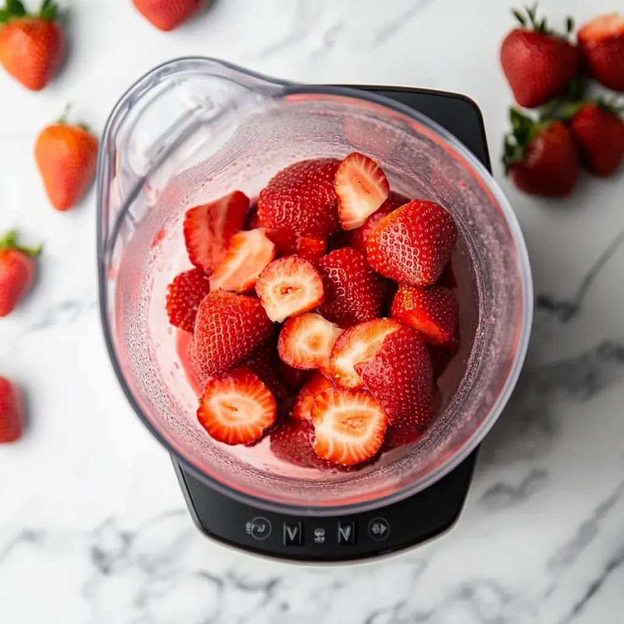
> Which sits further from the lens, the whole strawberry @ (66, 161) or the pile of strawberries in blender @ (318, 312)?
The whole strawberry
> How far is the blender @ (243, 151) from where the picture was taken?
About 47.5 cm
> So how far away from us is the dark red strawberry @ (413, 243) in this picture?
About 44.0 cm
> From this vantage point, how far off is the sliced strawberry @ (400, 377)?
About 44.0 cm
